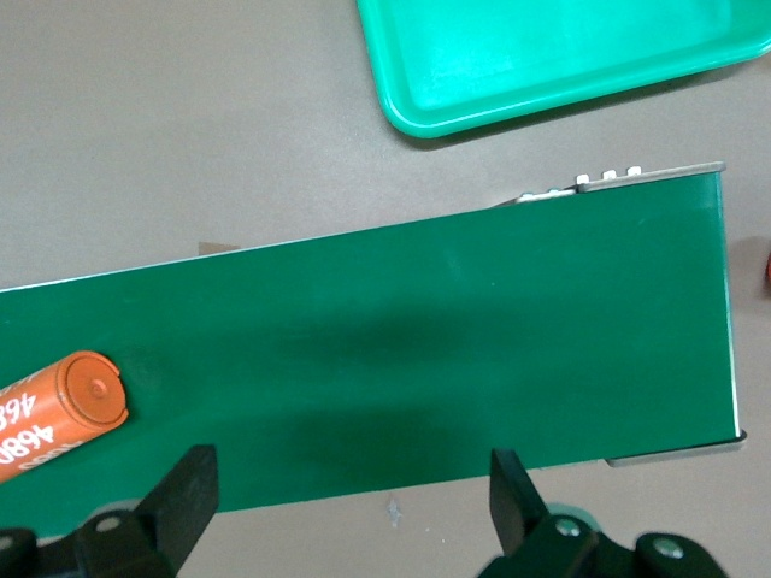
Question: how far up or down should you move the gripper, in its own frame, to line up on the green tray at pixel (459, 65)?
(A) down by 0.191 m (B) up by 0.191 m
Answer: B

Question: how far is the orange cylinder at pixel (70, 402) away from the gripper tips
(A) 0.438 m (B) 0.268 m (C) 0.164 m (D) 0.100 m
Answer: C

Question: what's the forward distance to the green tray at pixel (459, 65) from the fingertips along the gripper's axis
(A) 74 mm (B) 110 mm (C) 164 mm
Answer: C

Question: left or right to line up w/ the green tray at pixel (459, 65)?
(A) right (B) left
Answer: A

